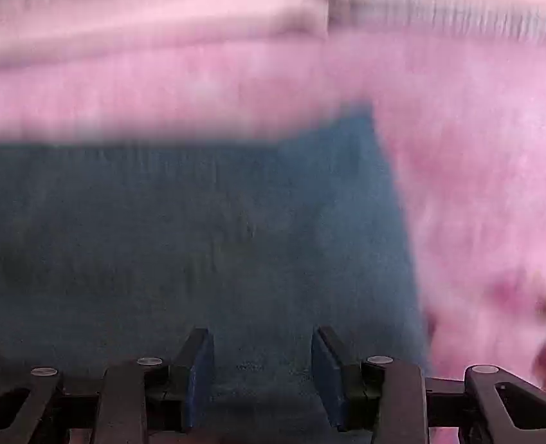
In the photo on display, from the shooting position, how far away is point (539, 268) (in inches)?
10.40

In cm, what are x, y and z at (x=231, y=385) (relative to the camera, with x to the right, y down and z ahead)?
(-1.6, 6.4, 18.2)

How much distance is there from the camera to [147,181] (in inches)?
10.61

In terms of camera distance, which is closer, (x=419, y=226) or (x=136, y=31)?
(x=419, y=226)

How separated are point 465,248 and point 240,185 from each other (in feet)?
0.47

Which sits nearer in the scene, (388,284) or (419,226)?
(388,284)

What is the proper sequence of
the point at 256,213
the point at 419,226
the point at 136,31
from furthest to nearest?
1. the point at 136,31
2. the point at 419,226
3. the point at 256,213

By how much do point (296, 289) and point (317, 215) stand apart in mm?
56

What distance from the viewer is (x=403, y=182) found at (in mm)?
362

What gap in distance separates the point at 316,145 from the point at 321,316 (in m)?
0.14

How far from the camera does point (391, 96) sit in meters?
0.54

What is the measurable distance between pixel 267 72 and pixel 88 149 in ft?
1.25

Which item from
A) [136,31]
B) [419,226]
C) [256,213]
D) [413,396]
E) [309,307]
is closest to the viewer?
[413,396]

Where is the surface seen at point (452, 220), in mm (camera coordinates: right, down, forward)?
(123, -1, 313)

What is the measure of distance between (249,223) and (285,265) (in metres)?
0.04

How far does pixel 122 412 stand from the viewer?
0.244ft

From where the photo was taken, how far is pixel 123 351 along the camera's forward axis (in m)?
0.19

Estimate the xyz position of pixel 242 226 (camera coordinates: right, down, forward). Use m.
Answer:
(-0.016, 0.002, 0.254)

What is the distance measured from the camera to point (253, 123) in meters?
0.48

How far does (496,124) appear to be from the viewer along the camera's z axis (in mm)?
461

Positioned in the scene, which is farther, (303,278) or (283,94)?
(283,94)

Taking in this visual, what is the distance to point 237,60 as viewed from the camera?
0.66m

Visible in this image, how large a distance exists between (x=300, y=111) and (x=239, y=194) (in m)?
0.26
